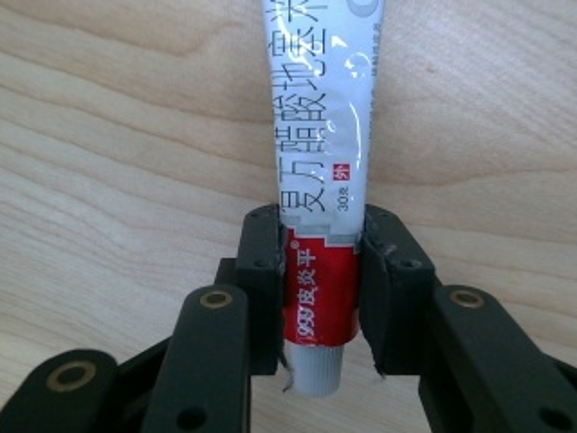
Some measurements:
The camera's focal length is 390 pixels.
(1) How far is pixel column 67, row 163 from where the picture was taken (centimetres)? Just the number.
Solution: 12
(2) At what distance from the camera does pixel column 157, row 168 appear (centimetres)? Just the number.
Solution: 12
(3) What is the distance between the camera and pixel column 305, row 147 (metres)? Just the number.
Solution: 0.08
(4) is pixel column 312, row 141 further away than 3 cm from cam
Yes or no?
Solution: yes
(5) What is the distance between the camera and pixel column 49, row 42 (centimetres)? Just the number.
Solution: 11
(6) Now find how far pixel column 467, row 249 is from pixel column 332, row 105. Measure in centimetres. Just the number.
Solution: 7
